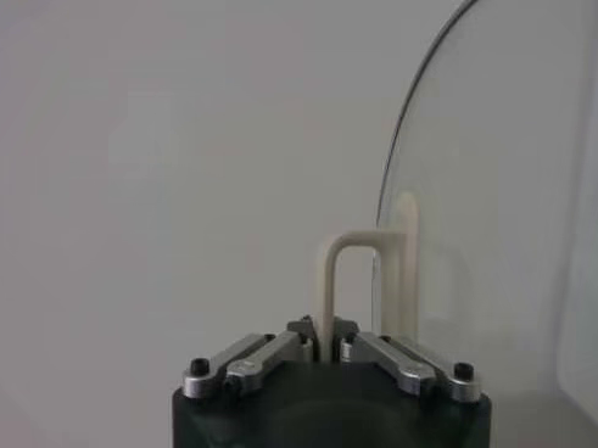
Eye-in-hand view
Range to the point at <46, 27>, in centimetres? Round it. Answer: 56 centimetres
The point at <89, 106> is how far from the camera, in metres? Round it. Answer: 0.57 metres
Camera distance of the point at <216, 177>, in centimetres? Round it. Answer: 55 centimetres
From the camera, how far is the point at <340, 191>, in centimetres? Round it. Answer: 53 centimetres
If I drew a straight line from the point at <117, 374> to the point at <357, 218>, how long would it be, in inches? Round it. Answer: 17 inches
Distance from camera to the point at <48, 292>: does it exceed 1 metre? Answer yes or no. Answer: no
